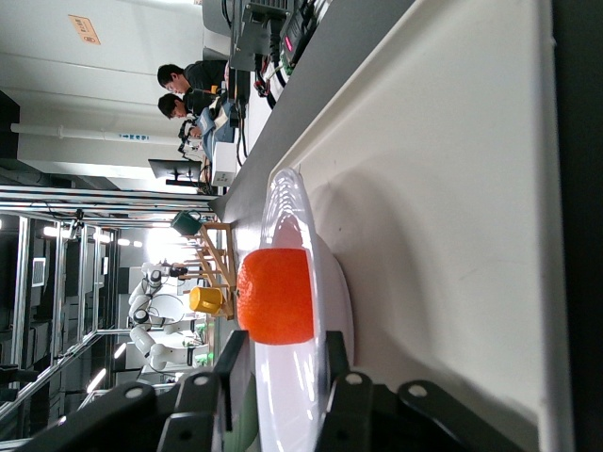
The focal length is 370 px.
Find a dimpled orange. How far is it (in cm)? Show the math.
Location: (273, 280)
Opposite edges: (270, 249), (277, 344)
Span in the image = √((277 - 270)² + (344 - 249)²) = 95 px
Real span ≈ 5.9 cm
Depth = focal length · real span / span in the image = 370 · 5.9 / 95 = 23.0 cm
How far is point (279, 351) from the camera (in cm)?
29.1
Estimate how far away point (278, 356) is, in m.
0.29
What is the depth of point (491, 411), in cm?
11.3
